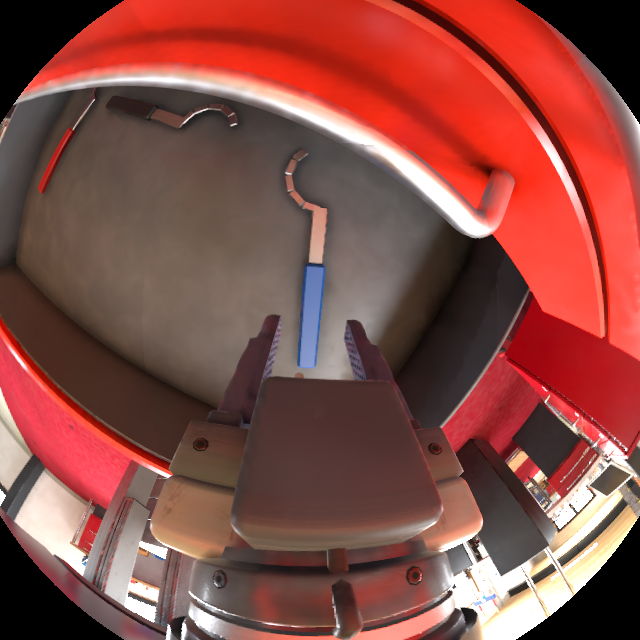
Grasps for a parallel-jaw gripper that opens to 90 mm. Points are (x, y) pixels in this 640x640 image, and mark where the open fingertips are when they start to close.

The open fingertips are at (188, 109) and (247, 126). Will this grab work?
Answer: Yes

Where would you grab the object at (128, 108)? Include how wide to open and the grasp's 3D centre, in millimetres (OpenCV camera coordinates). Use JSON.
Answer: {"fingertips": [[148, 129], [166, 101]], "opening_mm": 44, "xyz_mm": [-199, -251, 140]}

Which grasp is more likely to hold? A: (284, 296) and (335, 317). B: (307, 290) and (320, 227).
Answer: A

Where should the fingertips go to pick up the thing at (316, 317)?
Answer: [[293, 261], [333, 259]]

